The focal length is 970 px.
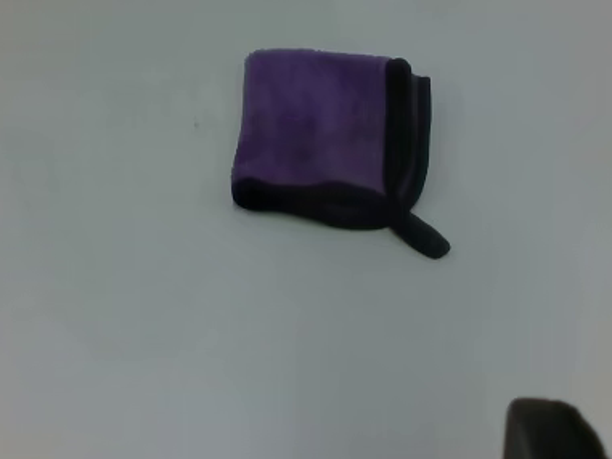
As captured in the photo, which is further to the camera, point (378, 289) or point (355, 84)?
point (355, 84)

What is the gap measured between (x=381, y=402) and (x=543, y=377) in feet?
0.281

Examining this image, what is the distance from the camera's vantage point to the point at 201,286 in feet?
1.749

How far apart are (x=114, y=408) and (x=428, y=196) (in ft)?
0.706

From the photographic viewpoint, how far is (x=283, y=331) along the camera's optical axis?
20.57 inches

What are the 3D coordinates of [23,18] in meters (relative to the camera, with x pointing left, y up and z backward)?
(0.184, 0.138, -0.627)

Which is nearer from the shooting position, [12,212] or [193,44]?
[12,212]

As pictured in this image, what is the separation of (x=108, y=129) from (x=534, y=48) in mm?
276

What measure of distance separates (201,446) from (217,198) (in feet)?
0.484

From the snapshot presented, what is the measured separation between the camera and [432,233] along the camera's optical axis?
1.828ft

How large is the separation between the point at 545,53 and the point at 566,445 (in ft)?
1.815

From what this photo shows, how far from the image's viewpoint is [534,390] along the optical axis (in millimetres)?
514

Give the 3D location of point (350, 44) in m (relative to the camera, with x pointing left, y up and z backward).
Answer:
(-0.029, 0.120, -0.630)

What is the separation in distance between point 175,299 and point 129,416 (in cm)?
6.9

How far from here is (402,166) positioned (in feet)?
1.845

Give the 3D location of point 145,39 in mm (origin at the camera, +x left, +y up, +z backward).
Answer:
(104, 123, -623)

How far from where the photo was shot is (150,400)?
498 millimetres

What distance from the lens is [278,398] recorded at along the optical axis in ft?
1.648

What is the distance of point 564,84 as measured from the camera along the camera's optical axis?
0.622 metres

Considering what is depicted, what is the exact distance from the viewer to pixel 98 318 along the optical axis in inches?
20.46

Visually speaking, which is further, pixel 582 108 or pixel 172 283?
pixel 582 108
